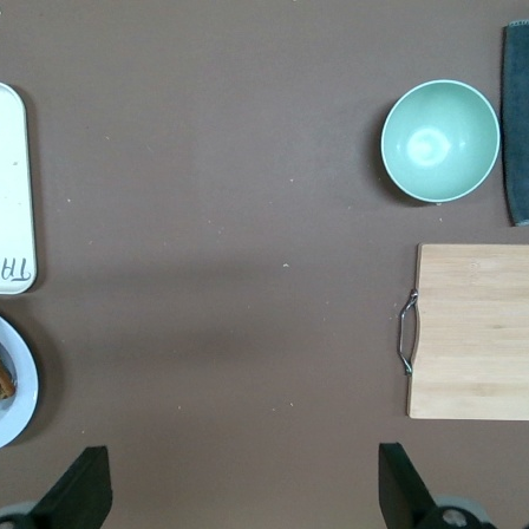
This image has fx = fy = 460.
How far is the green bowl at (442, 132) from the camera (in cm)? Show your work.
Real size ≈ 13.2 cm
Opposite edges: (399, 99), (481, 181)
Size in pixels = √((481 - 399)² + (181 - 99)²) = 116 px
Distance = focal length × real size / size in pixels = 460 × 13.2 / 116 = 52.3 cm
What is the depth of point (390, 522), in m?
0.13
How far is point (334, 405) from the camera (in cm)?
62.6
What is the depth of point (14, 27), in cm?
54.6
